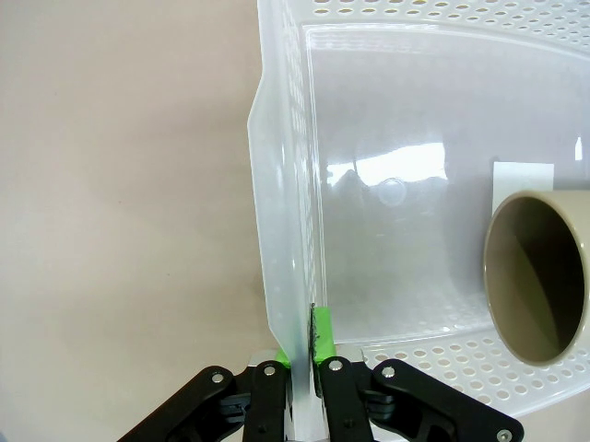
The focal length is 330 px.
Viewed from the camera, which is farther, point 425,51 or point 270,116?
point 425,51

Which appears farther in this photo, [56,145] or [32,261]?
[32,261]

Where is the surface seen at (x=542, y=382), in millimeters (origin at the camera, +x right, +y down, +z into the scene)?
(146, 93, 142)

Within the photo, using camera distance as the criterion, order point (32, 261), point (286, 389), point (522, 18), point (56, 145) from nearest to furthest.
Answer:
1. point (286, 389)
2. point (522, 18)
3. point (56, 145)
4. point (32, 261)

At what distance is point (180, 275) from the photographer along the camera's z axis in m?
0.189

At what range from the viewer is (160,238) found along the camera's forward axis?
184 mm

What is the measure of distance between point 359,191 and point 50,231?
0.673ft

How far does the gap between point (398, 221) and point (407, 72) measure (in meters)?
0.080

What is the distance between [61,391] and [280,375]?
10.71 inches

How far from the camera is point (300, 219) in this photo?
11.0 cm

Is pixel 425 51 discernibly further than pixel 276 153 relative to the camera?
Yes

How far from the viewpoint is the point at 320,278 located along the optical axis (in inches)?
7.15

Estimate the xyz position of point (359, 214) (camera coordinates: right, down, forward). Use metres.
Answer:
(0.035, -0.006, 0.175)

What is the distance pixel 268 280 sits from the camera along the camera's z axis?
100 millimetres

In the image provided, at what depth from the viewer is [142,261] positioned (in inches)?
7.43

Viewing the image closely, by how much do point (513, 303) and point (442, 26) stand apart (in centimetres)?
16.3

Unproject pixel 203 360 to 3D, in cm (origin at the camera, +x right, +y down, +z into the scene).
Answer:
(-6.0, 8.9, 20.3)

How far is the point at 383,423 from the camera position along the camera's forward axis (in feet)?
0.298

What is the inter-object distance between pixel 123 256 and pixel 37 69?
14.8 centimetres

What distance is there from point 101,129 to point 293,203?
14.3 centimetres

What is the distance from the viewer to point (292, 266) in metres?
0.101

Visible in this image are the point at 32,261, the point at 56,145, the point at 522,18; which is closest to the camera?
the point at 522,18

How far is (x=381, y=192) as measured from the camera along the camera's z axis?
0.171 metres
